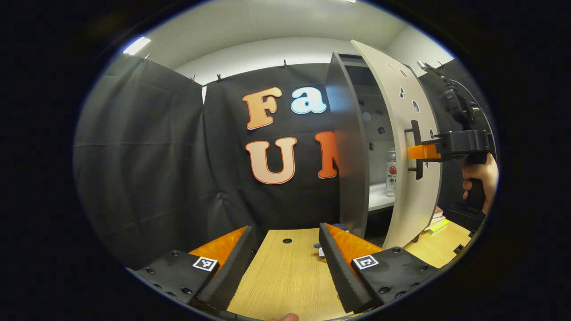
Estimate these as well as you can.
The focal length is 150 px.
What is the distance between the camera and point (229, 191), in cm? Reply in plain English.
Seen from the camera, point (229, 191) lies at a depth of 92.8 cm.
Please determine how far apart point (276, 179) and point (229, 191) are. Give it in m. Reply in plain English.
Point (229, 191) lies at a distance from point (276, 179) of about 0.350 m.
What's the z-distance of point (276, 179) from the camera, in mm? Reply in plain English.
Point (276, 179) has a depth from the camera of 935 mm.
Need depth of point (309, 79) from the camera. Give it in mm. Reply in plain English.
From where the picture was taken, point (309, 79) is about 890 mm away.
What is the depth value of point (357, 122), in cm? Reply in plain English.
From the viewpoint of this photo, point (357, 122) is 38.9 cm away.
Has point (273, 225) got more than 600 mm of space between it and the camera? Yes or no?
Yes.
